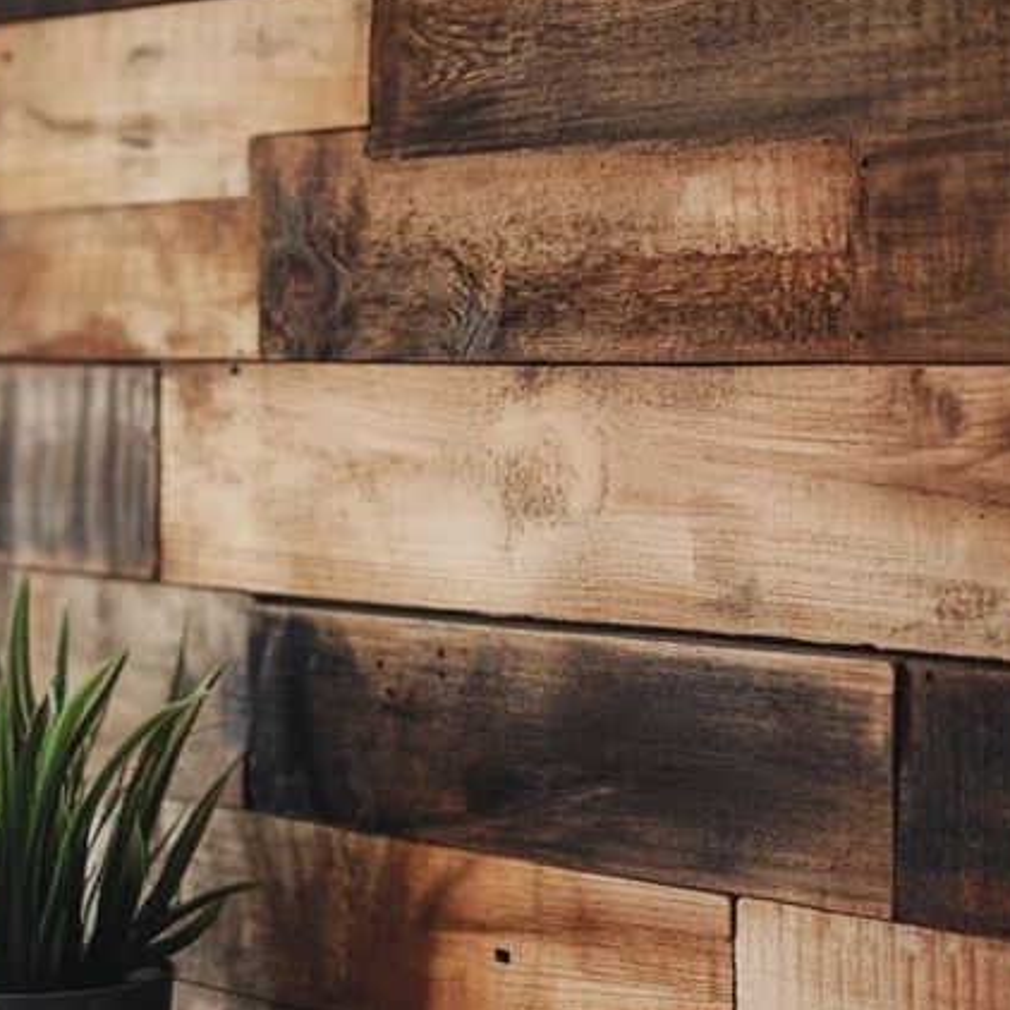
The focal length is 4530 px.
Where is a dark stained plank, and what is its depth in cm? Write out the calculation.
Location: (582, 752)
Opposite edges: (257, 704), (889, 795)
Size in pixels = √((889 − 257)² + (795 − 704)²) = 639 px
Physical size ≈ 30.0 cm
Distance from the camera = focal length × physical size / size in pixels = 4530 × 30.0 / 639 = 212.7 cm
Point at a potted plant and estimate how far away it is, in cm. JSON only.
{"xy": [3, 927], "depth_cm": 216.7}
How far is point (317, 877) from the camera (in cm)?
226.6
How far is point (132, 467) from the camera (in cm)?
239.0
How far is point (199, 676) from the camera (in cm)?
234.1
